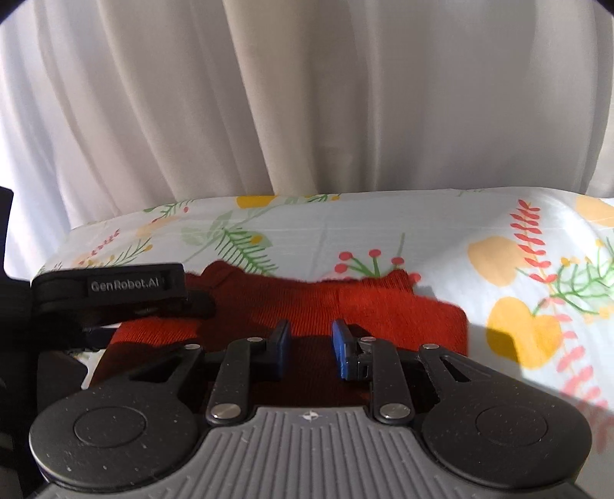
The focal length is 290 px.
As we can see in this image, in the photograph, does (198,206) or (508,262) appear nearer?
(508,262)

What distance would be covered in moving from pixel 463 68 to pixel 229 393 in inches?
14.71

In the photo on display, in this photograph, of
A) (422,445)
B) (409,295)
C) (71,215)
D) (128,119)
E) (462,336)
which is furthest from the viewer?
(71,215)

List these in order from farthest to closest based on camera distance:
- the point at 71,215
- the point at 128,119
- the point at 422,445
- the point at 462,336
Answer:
the point at 71,215, the point at 128,119, the point at 462,336, the point at 422,445

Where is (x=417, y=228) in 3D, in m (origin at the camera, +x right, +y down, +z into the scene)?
(0.107, -0.032, 0.276)

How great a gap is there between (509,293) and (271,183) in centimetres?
33.3

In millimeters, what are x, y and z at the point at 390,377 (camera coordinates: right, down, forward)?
(21, 31, 70)

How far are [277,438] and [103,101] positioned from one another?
0.55 meters

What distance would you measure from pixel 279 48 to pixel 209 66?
104 millimetres

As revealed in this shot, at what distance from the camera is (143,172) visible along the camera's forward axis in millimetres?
432

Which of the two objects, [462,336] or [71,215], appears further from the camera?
[71,215]

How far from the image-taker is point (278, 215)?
1.144 ft

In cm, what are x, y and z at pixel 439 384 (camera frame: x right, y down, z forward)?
(3.4, 3.2, 6.5)

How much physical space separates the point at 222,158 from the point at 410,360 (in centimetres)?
38.9

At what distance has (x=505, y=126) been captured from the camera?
10.94 inches

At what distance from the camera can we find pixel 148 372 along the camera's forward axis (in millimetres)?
69

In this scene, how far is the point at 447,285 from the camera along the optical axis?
21.5 centimetres

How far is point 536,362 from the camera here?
0.467 feet

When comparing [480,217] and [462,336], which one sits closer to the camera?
[462,336]

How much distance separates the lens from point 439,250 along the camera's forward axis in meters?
0.25

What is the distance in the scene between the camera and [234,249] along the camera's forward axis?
1.039 ft

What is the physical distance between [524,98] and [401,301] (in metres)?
0.32

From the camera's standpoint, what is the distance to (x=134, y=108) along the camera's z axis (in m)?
0.33
